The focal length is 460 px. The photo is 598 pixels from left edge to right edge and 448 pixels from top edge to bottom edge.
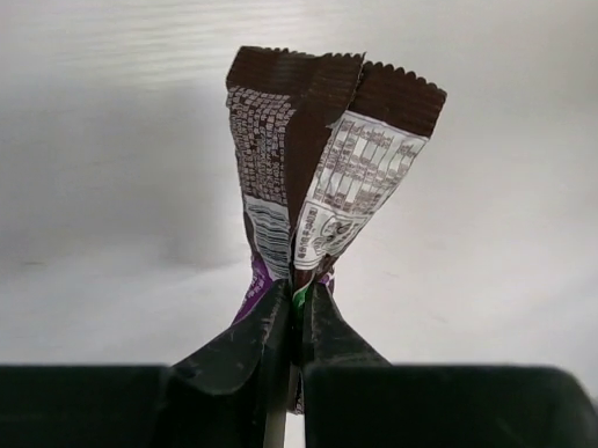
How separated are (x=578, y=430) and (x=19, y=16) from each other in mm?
211

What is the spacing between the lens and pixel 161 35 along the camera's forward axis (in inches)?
7.63

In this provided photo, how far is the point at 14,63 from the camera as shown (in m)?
0.18

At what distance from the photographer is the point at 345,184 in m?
0.11

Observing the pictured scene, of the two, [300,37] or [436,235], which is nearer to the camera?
[300,37]

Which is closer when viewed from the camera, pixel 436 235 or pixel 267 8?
pixel 267 8

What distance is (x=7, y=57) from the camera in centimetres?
17.7

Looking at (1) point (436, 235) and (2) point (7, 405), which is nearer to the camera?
(2) point (7, 405)

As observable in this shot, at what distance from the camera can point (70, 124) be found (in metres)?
0.19

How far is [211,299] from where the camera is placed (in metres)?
0.23

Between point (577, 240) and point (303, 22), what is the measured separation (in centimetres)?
25.7

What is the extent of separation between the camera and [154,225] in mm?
212

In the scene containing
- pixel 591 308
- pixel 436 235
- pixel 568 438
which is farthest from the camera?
pixel 591 308

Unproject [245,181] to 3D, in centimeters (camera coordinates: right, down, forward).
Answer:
(-1.5, -1.2, 12.9)

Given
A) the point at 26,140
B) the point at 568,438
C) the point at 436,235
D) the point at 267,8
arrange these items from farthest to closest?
the point at 436,235 → the point at 267,8 → the point at 26,140 → the point at 568,438

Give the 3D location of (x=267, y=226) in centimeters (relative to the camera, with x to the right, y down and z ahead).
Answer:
(-0.9, 0.1, 13.1)

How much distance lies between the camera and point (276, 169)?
121 millimetres

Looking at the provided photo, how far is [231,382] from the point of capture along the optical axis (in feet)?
0.23

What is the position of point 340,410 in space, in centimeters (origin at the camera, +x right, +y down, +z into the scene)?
(0.3, 1.3, 3.2)

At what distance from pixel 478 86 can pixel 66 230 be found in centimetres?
22.8

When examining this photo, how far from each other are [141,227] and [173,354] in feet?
0.23

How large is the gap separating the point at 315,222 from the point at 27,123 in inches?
5.35

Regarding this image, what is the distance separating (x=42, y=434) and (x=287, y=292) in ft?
0.33
